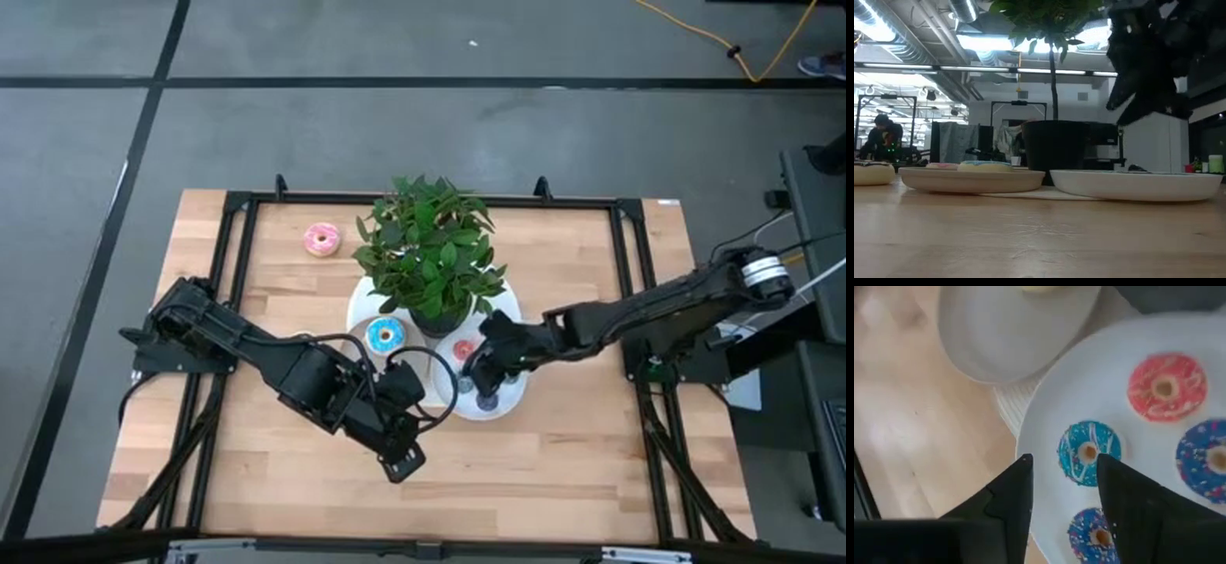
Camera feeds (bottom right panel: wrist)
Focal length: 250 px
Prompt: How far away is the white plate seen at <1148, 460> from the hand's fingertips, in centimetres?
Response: 8.6 cm

